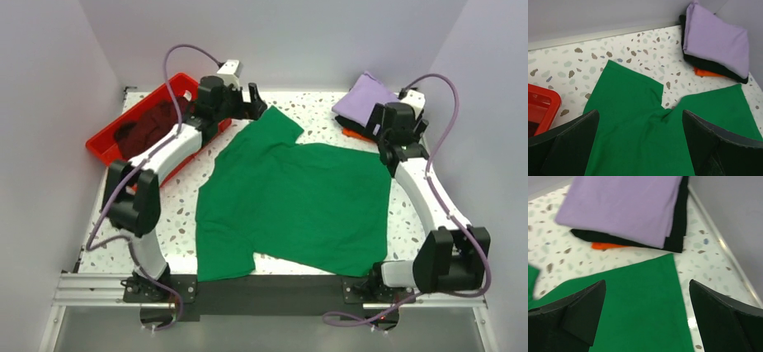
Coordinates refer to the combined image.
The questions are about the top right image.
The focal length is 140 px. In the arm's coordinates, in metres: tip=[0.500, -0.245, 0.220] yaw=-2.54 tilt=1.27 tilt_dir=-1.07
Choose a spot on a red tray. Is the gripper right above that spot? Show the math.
Red tray: at (539, 106)
Going straight down, the gripper lands at: (616, 133)
Gap right in the image ≈ -0.157 m
Gap up in the image ≈ 0.047 m
Image right, in the arm's axes = (cos(yaw), sin(yaw)) = (cos(-2.54), sin(-2.54)) = (-0.824, -0.566)
Image up, in the arm's axes = (-sin(yaw), cos(yaw)) = (0.566, -0.824)
Move = gap right * image right + gap up * image up = -0.157 * (-0.824, -0.566) + 0.047 * (0.566, -0.824) = (0.156, 0.050) m
New position = tip + move = (0.500, -0.245) + (0.156, 0.050) = (0.656, -0.195) m
Length of the move = sqrt(0.156^2 + 0.050^2) = 0.164 m
Lined up (within 0.02 m)? 0.164 >= 0.02, so no
